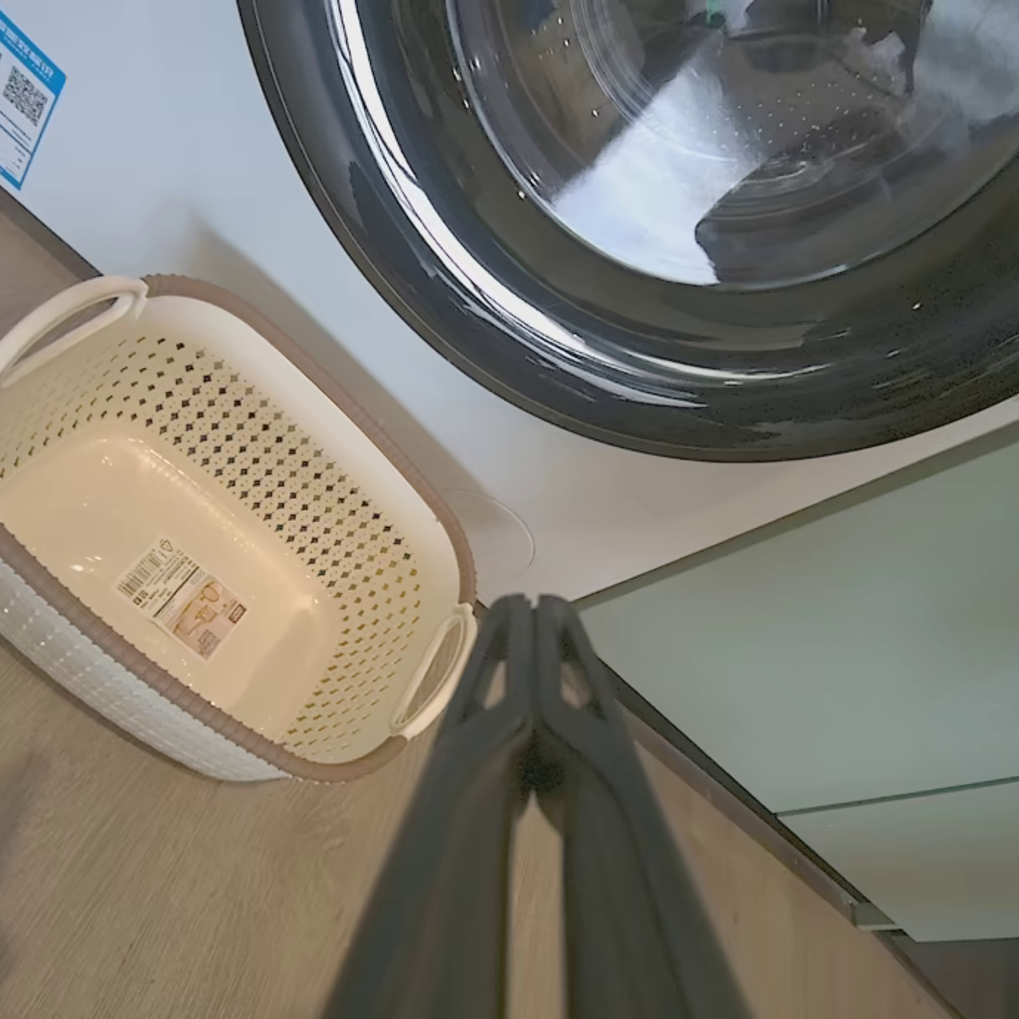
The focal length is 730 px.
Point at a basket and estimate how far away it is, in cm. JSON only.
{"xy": [206, 552], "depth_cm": 54.4}
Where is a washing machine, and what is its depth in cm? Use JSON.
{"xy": [698, 249], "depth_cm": 41.2}
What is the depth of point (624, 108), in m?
0.390
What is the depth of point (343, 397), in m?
0.508
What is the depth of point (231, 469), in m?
0.559
